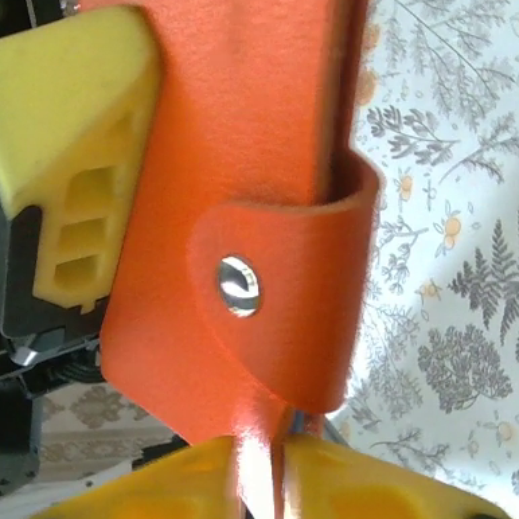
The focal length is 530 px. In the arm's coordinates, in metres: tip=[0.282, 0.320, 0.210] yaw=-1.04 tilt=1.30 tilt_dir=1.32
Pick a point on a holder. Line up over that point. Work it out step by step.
Holder: at (226, 112)
Spot straight below the gripper: right of the picture
Error right in the picture ~ 0.025 m (measured parallel to the ground, though from here the point appears left of the landing spot)
Error up in the picture ~ 0.052 m
Picture right, in the arm's axes = (cos(yaw), sin(yaw)) = (cos(-1.04), sin(-1.04)) = (0.506, -0.862)
Picture up, in the arm's axes = (-sin(yaw), cos(yaw)) = (0.862, 0.506)
Move = error right * picture right + error up * picture up = 0.025 * (0.506, -0.862) + 0.052 * (0.862, 0.506) = (0.057, 0.005) m
Goal = tip + move = (0.282, 0.320) + (0.057, 0.005) = (0.339, 0.325) m
Length of the move = sqrt(0.057**2 + 0.005**2) = 0.057 m
Lined up already (within 0.02 m)? 0.057 >= 0.02, so no
